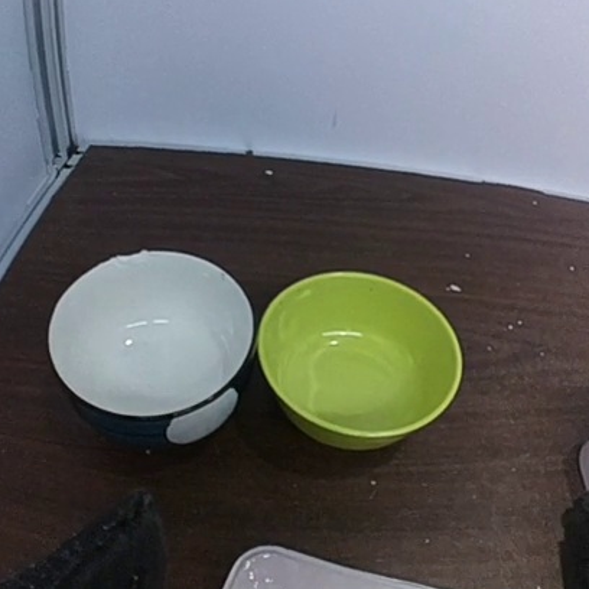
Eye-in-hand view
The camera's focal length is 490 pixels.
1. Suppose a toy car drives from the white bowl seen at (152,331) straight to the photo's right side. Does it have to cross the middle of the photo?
yes
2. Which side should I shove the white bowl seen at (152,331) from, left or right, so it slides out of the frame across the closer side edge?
right
